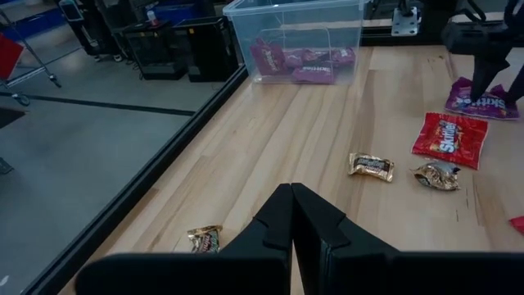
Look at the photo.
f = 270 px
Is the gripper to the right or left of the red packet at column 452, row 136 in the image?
Left.
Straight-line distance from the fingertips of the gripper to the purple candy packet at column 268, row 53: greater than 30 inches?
No.
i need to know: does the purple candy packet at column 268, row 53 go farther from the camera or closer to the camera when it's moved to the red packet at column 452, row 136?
Closer.
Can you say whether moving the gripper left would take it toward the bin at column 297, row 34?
No.
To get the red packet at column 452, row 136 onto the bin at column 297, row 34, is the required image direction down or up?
Up.
